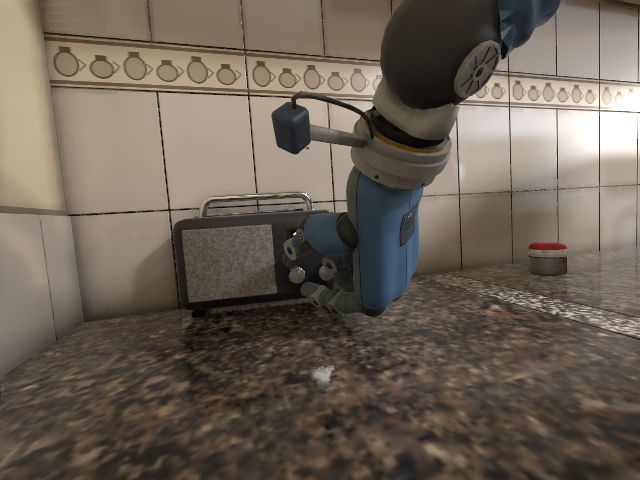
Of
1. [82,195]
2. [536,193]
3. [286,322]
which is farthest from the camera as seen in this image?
[536,193]

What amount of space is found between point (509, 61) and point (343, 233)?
0.708 m

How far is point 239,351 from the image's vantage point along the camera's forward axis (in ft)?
1.096

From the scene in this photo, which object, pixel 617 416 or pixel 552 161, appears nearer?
pixel 617 416

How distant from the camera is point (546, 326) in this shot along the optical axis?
1.130 ft

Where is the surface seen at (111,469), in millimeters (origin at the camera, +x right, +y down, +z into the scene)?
(-125, 138, 180)

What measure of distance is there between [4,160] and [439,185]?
0.710 meters

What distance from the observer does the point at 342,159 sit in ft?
1.967

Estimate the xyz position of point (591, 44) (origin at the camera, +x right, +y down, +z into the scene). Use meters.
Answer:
(0.694, -0.500, 0.769)

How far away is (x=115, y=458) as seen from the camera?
189 millimetres

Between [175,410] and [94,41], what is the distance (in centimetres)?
56.3

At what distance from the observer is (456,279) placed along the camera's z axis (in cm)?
60.3

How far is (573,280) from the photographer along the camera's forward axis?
0.535m

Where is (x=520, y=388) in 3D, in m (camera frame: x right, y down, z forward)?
(0.155, 0.115, 0.232)

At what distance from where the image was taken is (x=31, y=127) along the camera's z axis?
16.22 inches

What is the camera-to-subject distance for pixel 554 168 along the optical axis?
75.6 cm

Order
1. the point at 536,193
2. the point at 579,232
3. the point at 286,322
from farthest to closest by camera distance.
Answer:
the point at 579,232, the point at 536,193, the point at 286,322

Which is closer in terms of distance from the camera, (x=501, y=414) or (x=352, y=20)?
(x=501, y=414)

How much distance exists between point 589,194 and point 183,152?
0.987m

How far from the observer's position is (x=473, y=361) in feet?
0.911

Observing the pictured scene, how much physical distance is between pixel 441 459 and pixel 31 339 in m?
0.460

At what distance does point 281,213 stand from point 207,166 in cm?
17.0
